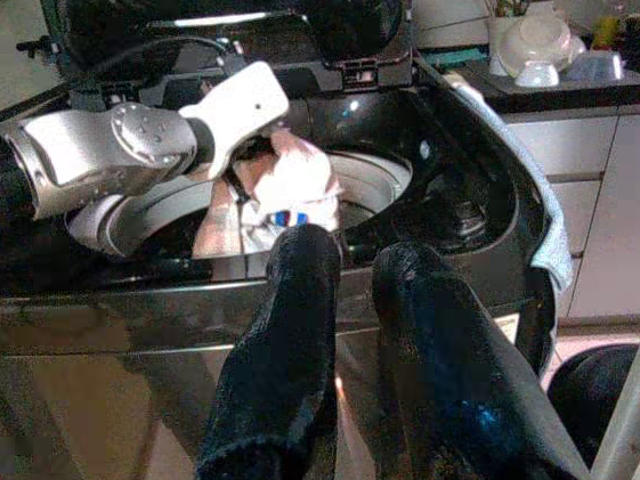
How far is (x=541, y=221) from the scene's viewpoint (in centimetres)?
35.9

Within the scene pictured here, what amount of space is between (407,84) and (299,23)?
0.18 m

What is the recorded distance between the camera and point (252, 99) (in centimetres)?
37.6

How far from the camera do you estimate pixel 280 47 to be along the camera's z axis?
0.66 meters

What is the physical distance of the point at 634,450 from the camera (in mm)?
374

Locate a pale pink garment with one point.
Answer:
(285, 190)

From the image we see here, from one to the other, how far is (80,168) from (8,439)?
0.900ft

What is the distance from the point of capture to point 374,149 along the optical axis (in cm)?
69.5

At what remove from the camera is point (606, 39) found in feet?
3.94

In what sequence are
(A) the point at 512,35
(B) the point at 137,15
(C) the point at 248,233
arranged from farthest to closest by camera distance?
(A) the point at 512,35 → (B) the point at 137,15 → (C) the point at 248,233

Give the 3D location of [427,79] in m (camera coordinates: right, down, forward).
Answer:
(0.142, -0.216, 0.611)

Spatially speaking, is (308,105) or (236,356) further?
(308,105)

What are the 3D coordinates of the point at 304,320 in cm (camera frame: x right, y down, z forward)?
(-0.3, 1.2, 6.8)

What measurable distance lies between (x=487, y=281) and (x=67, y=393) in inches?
13.49

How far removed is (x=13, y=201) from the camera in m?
0.27

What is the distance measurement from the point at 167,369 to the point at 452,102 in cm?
40.8

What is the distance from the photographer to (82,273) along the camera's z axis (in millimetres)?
369

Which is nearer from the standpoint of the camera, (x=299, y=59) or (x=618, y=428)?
(x=618, y=428)
